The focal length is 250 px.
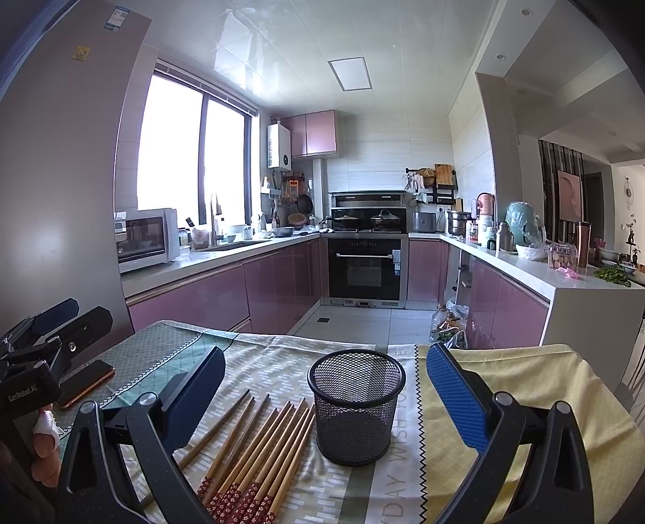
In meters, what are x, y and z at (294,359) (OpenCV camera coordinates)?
(-0.049, 0.136, 0.403)

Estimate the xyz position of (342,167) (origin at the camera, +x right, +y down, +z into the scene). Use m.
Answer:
(0.222, -1.379, 2.826)

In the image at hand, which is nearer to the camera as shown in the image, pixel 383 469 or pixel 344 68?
pixel 383 469

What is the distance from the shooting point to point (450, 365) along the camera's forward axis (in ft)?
0.286

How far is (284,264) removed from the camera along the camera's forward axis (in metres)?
1.813

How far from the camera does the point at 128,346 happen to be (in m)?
0.403

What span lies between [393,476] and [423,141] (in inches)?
124.29

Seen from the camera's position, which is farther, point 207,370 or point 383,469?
point 383,469

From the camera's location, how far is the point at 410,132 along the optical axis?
248.2cm

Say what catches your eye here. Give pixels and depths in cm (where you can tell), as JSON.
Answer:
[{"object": "yellow cloth", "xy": [524, 387], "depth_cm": 25.1}, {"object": "cup", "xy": [357, 407], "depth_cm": 17.2}, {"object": "phone", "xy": [86, 381]}]

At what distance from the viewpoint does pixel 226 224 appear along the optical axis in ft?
6.136

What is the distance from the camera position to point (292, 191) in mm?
2854

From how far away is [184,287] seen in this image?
34.32 inches

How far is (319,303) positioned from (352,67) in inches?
94.22

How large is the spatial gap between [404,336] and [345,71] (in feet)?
7.707

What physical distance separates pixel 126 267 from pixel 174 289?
25.4 cm

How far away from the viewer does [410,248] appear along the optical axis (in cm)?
231.8

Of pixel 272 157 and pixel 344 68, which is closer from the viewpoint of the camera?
pixel 344 68
